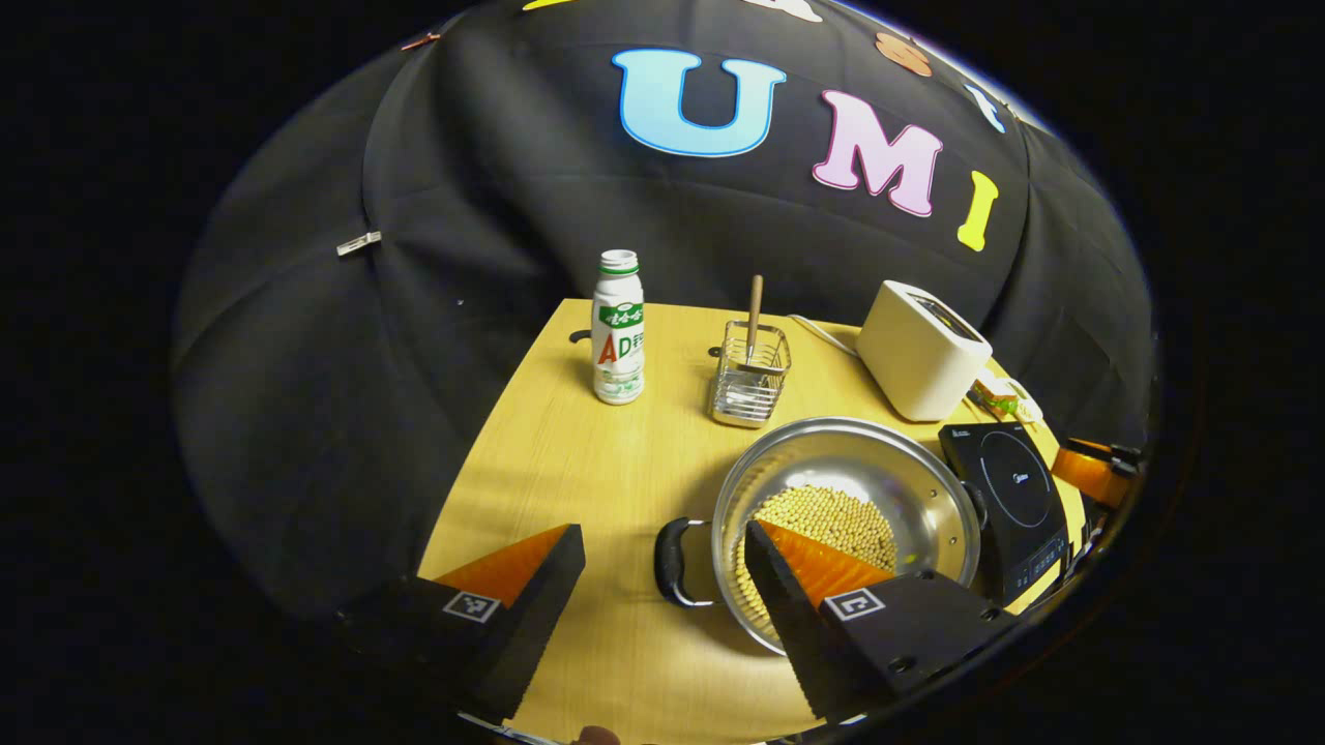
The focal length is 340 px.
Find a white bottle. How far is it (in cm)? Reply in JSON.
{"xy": [618, 293], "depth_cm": 31.3}
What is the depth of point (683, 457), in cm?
34.7
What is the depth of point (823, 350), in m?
0.56
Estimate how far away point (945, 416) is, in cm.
39.2
